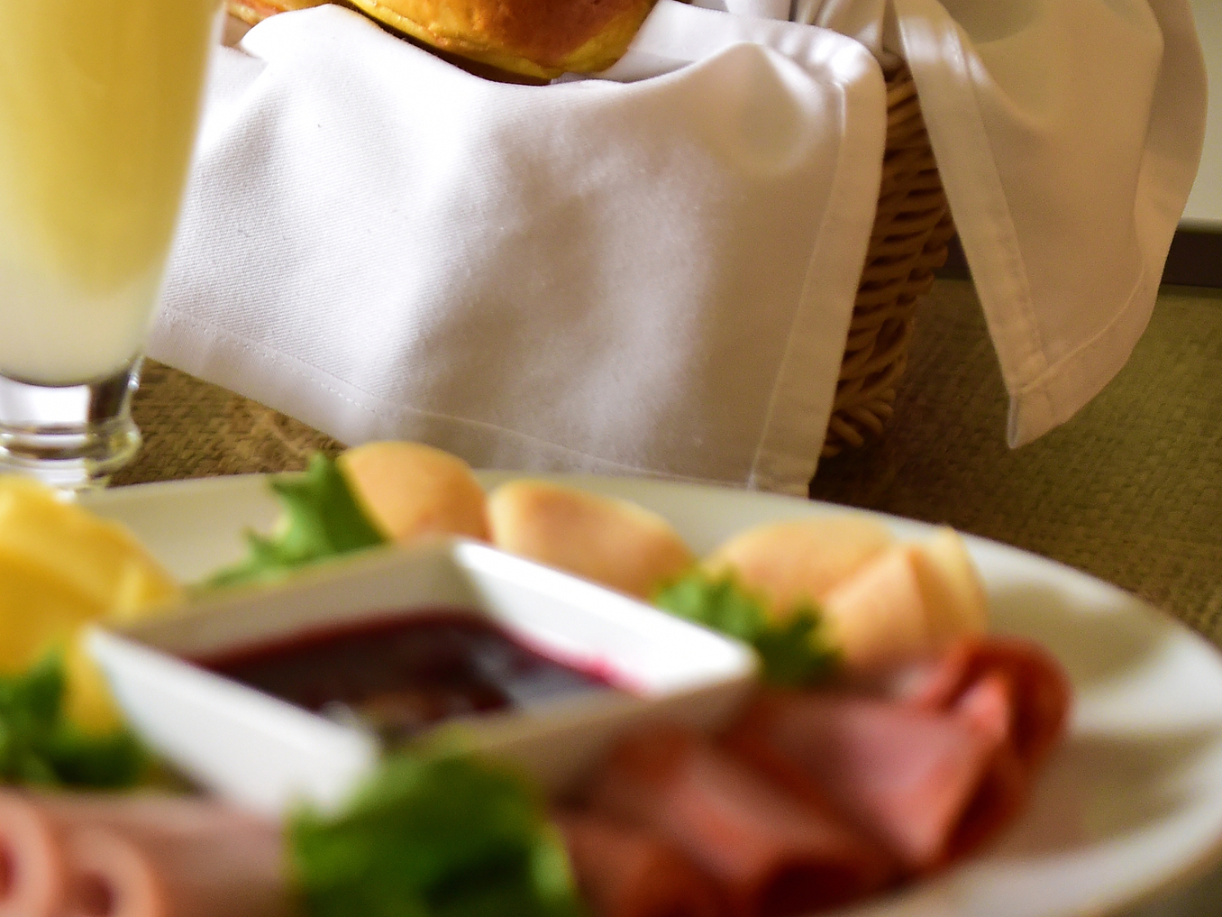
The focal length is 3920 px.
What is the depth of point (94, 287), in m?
0.694
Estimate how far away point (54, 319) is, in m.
0.696
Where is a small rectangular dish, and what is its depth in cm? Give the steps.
Pixel: (410, 672)
Endpoints: (113, 688), (752, 655)
Span in pixels = √((752 − 113)² + (688 − 655)²) = 640 px
True span ≈ 8.9 cm
Distance = focal length × true span / span in pixels = 3920 × 8.9 / 640 = 54.5 cm
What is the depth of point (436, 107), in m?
0.719
